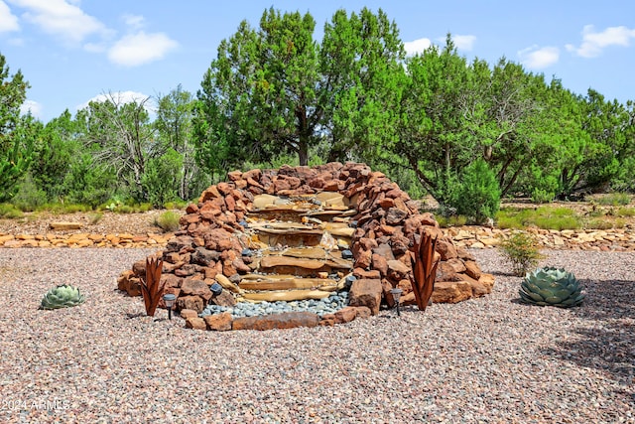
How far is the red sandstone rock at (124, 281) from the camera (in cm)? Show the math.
Edge pixels: (129, 269), (120, 291)
True span ≈ 34.1 cm
Apparent span = sqrt((129 - 120)^2 + (291 - 269)^2) = 24 px
Focal length ≈ 470 px
Distance = focal length * true span / apparent span = 470 * 34.1 / 24 = 667.8 cm
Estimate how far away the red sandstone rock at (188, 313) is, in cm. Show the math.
Edge pixels: (180, 313), (198, 314)
True span ≈ 21.4 cm
Apparent span = sqrt((198 - 180)^2 + (314 - 313)^2) = 18 px
Distance = focal length * true span / apparent span = 470 * 21.4 / 18 = 558.8 cm
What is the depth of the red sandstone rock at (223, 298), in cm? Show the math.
Edge pixels: (211, 297), (236, 301)
True span ≈ 32.5 cm
Apparent span = sqrt((236 - 211)^2 + (301 - 297)^2) = 25 px
Distance = focal length * true span / apparent span = 470 * 32.5 / 25 = 611.0 cm
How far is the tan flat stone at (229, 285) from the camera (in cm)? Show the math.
Edge pixels: (216, 274), (243, 294)
True span ≈ 44.8 cm
Apparent span = sqrt((243 - 216)^2 + (294 - 274)^2) = 34 px
Distance = focal length * true span / apparent span = 470 * 44.8 / 34 = 619.3 cm
